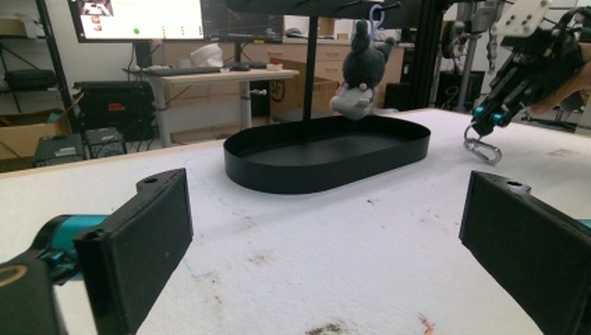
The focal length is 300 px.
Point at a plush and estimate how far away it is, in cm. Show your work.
Position in the image: (365, 59)
Endpoints: (345, 115), (372, 43)
Size in pixels = √((372 − 345)² + (115 − 43)²) = 77 px
Physical size ≈ 10.5 cm
Depth = focal length × physical size / size in pixels = 300 × 10.5 / 77 = 40.9 cm
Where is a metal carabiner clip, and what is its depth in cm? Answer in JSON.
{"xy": [473, 143], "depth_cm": 43.4}
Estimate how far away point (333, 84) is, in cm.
232.2
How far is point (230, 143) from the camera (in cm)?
37.0
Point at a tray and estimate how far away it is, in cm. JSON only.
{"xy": [287, 158], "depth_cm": 39.1}
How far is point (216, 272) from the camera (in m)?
0.197
